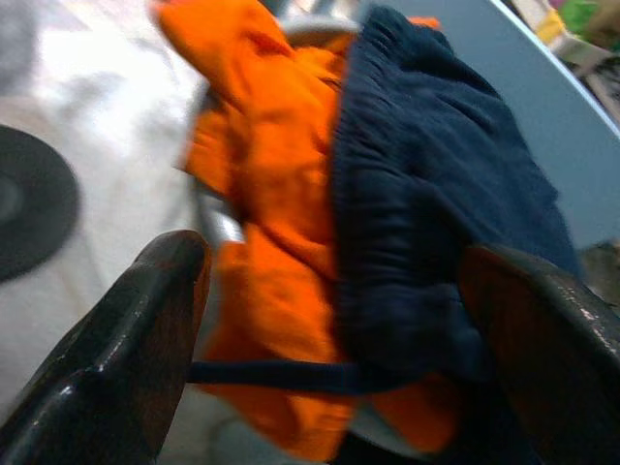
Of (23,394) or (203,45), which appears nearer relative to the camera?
(23,394)

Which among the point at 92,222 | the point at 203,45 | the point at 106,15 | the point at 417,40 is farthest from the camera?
the point at 106,15

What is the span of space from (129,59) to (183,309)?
3.343ft

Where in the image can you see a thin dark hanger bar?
[266,374]

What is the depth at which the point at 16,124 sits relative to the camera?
736 millimetres

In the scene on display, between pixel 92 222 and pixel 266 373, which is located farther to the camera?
pixel 92 222

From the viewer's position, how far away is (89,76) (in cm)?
84.5

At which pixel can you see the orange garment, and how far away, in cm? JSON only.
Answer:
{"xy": [262, 195], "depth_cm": 18.4}

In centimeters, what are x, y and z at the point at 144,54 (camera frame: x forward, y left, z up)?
(93.8, 40.5, 43.0)

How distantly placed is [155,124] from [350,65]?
0.745 meters

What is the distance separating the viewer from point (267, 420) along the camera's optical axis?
15.6 cm

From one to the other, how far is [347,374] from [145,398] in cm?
10.0

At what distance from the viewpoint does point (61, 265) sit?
0.674 meters

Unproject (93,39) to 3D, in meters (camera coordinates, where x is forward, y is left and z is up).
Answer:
(0.886, 0.500, 0.442)

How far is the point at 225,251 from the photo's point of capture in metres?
0.169

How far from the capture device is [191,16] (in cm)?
19.5

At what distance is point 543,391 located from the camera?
0.070 metres

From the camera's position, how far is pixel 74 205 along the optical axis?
2.298ft

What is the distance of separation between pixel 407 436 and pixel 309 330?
63 millimetres
